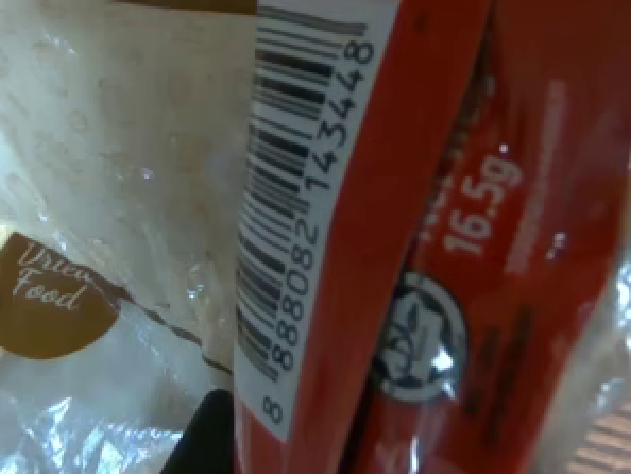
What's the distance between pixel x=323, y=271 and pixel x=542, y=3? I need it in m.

0.027

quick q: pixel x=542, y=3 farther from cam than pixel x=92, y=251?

No.

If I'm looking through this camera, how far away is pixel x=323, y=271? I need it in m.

0.059

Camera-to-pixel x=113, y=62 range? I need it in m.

0.105

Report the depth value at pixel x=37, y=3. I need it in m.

0.104

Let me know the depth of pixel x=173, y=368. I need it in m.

0.117

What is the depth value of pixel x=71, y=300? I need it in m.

0.117

